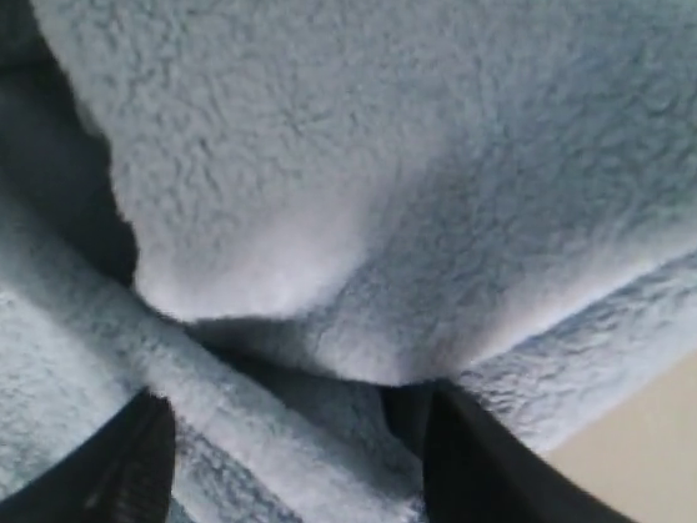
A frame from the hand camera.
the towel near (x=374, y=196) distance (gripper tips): 49 millimeters.
